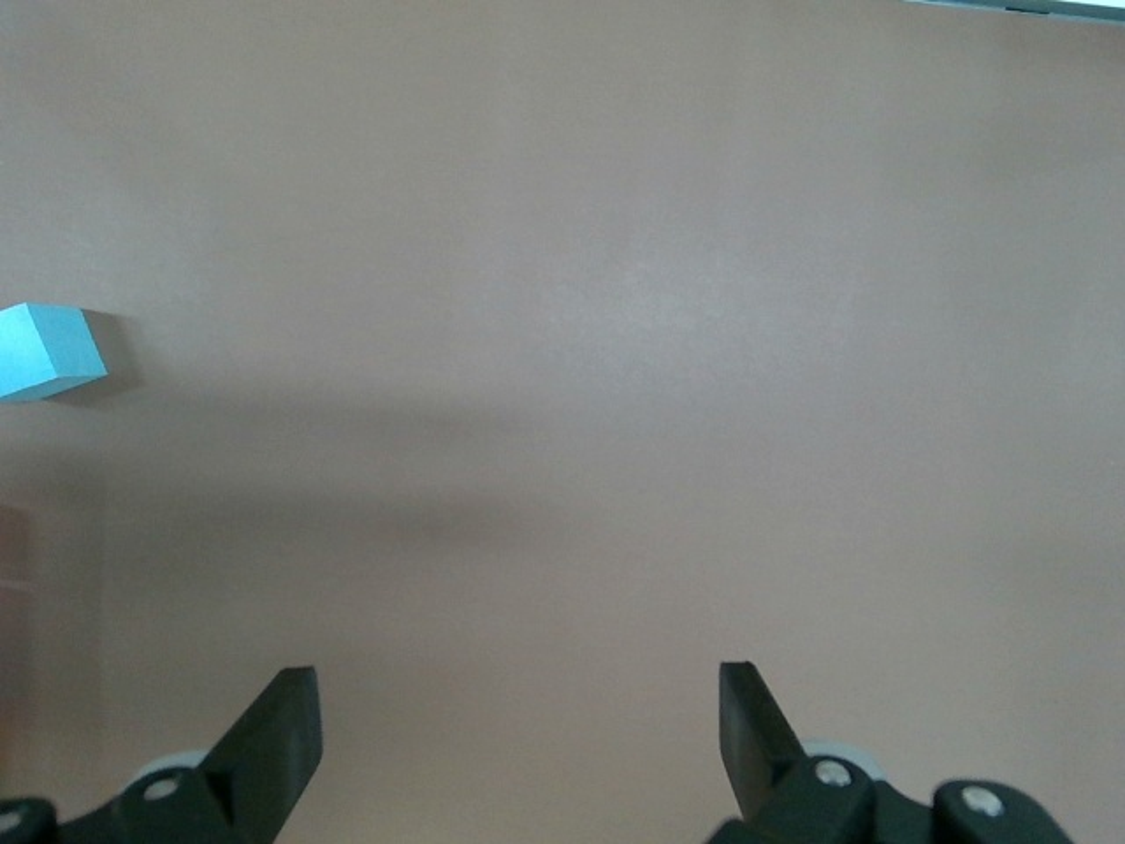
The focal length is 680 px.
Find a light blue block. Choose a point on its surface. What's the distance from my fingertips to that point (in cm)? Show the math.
Where the fingertips would meet: at (522, 672), depth ≈ 16.4 cm
Light blue block: at (51, 349), depth ≈ 50.0 cm
Ahead = object depth − fingertip depth = 50.0 − 16.4 = 33.6 cm
Right of the fingertips ≈ -37.2 cm
Down from the fingertips ≈ -11.6 cm
Total distance = √(ahead² + right² + down²) = √(33.6² + (-37.2)² + (-11.6)²) = 51.5 cm
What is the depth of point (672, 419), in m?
0.58
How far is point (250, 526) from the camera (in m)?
0.58
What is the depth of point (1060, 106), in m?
0.56
